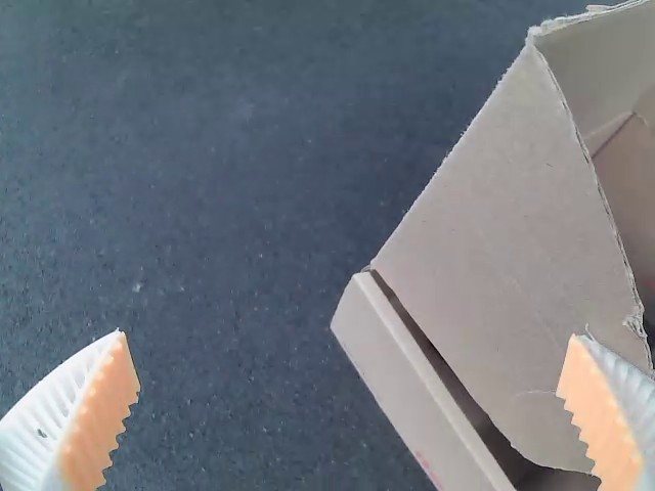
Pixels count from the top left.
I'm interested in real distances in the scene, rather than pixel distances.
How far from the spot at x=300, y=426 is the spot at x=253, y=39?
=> About 233 millimetres.
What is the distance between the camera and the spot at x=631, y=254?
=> About 287 millimetres.
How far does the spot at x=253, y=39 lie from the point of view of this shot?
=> About 330 millimetres.
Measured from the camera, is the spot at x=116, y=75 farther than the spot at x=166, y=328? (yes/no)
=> Yes.
